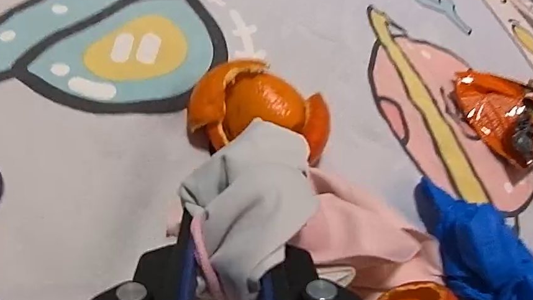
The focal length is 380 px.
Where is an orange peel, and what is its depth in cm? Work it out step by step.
Location: (240, 91)
Edge pixels: (189, 98), (329, 118)
Span in pixels = √((329 − 189)² + (118 − 98)²) = 141 px
Real span ≈ 6.3 cm
Depth = focal length × real span / span in pixels = 380 × 6.3 / 141 = 17.0 cm
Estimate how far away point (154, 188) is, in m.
0.154
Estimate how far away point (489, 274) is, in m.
0.126
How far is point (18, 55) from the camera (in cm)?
18.0
